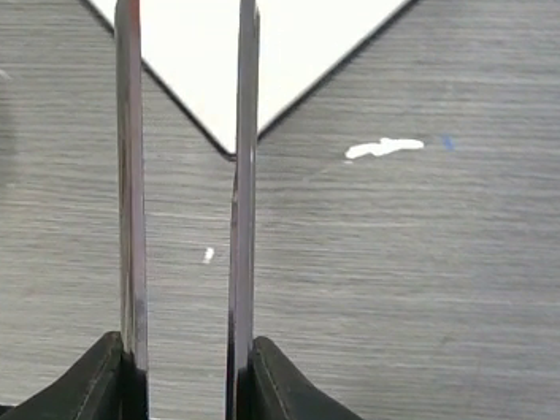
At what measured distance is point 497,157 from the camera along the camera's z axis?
0.28 metres

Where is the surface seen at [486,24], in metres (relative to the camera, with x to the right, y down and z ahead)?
(0.080, -0.072, 0.265)

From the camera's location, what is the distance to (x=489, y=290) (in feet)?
0.97

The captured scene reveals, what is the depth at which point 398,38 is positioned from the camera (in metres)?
0.27

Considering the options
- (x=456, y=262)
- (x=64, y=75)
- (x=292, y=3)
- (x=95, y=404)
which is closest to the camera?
(x=95, y=404)

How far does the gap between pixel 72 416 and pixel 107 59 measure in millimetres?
206

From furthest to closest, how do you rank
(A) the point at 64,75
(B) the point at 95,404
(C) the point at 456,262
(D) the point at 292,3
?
(C) the point at 456,262 → (A) the point at 64,75 → (D) the point at 292,3 → (B) the point at 95,404

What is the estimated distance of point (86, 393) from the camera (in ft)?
0.32

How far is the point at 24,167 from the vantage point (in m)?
0.28

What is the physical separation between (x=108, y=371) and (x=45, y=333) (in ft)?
0.71

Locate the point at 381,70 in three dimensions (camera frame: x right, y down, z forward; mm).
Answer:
(40, -56, 269)

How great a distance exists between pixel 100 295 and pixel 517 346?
0.660 feet

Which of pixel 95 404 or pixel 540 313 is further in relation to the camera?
pixel 540 313

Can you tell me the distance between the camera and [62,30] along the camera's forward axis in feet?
0.86

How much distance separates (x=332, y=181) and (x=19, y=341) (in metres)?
0.18

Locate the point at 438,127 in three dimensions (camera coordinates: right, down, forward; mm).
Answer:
(65, -34, 276)

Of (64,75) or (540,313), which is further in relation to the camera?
(540,313)

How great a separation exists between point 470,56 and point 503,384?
15.6 cm

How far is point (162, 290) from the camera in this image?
0.30 m

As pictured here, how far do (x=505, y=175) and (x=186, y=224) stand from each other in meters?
0.14

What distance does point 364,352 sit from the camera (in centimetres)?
30.6

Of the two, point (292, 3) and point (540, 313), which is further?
point (540, 313)

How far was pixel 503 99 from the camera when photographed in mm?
273
